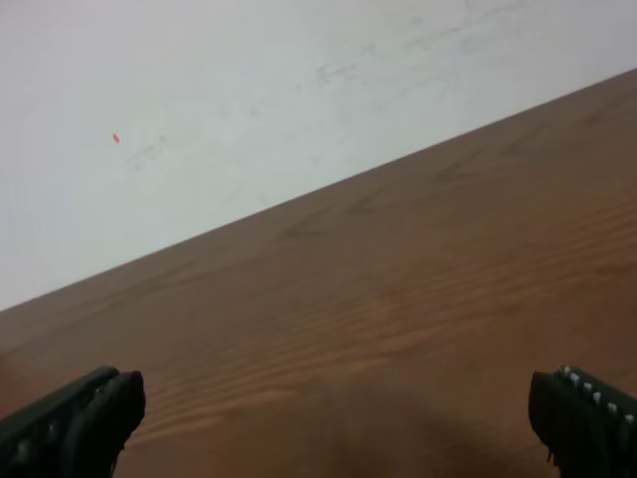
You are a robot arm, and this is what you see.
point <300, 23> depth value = 52.7 centimeters
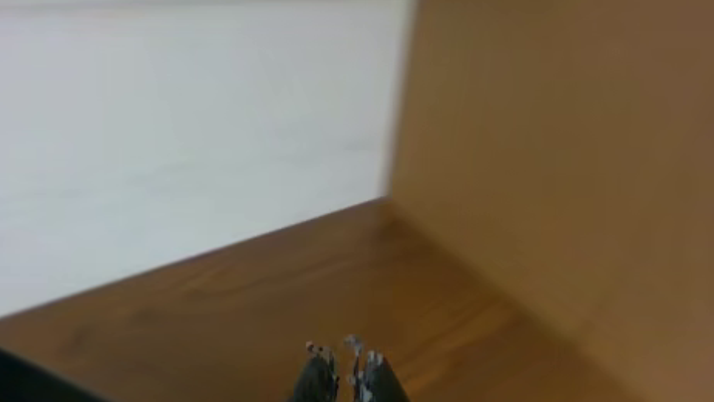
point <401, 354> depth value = 63.4 centimeters
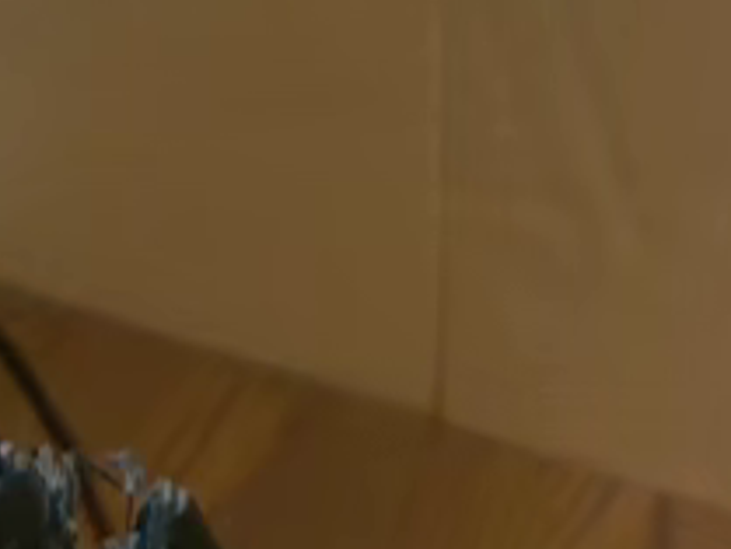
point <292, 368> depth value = 72.9 centimeters
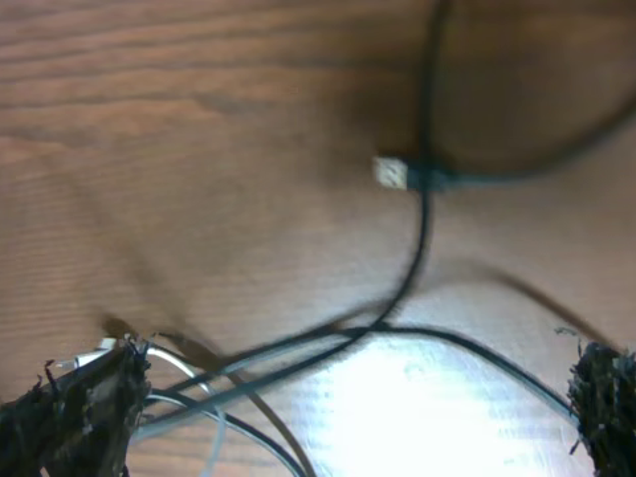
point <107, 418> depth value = 8.9 centimeters
